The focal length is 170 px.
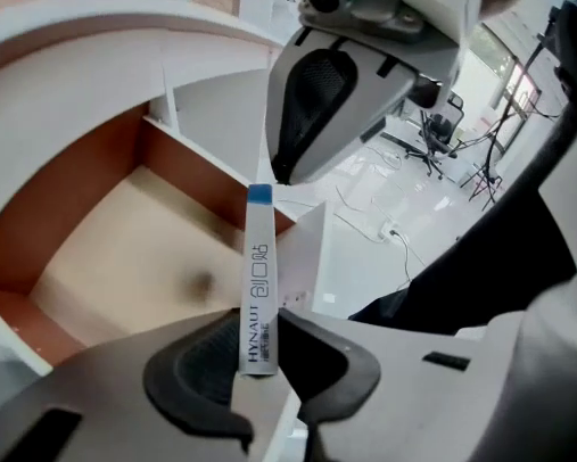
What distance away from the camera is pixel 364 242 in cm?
94.9

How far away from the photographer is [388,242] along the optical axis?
1.014 metres

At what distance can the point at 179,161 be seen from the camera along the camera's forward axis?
0.648 ft

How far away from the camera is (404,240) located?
106.6 cm

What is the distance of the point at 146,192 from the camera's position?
195 millimetres
